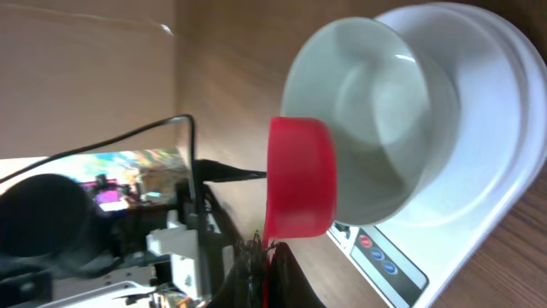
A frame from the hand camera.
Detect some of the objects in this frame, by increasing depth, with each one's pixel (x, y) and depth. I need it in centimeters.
- white kitchen scale: [498, 78]; 13.4 cm
- white cup: [390, 112]; 18.2 cm
- cardboard box: [73, 74]; 79.0 cm

